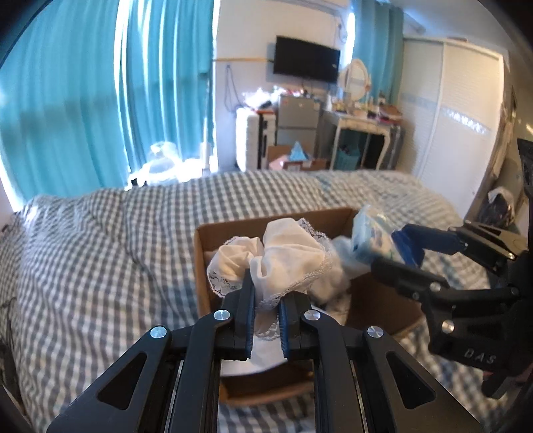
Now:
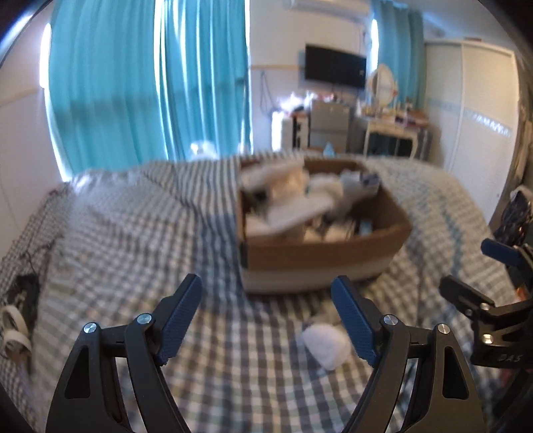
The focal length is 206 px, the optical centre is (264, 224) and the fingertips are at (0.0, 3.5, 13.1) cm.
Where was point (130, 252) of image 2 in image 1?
[85, 357]
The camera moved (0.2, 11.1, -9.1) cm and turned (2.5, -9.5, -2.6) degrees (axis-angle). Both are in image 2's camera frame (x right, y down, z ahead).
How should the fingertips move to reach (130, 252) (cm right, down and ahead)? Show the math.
In image 1: (85, 357)
Lens distortion: too large to triangulate
Depth by eye ≈ 25.4 cm
Right of the camera ≈ -19.8 cm
Down from the camera ≈ 4.2 cm
Offset = (right, down, depth) - fingertips = (-19.8, 4.2, 25.4) - (0.0, 3.5, 13.1) = (-19.8, 0.7, 12.3) cm
Is that point where the fingertips would close? no
